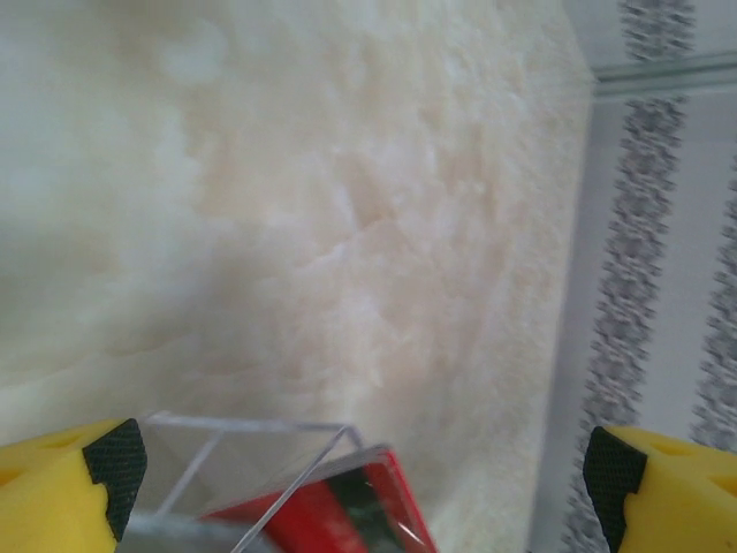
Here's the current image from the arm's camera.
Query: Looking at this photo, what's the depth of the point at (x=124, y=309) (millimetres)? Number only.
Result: 130
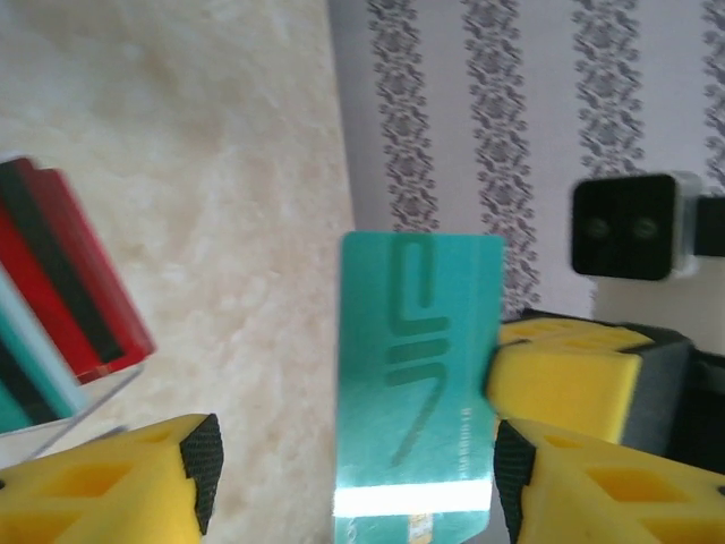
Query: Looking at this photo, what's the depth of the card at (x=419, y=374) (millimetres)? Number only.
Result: 114
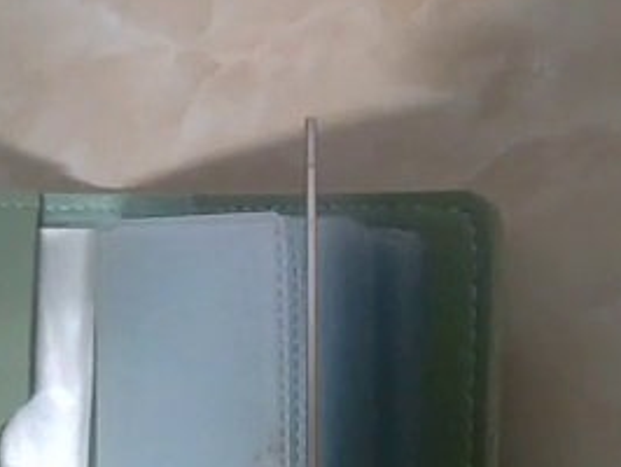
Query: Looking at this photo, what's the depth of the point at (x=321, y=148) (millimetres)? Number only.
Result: 157
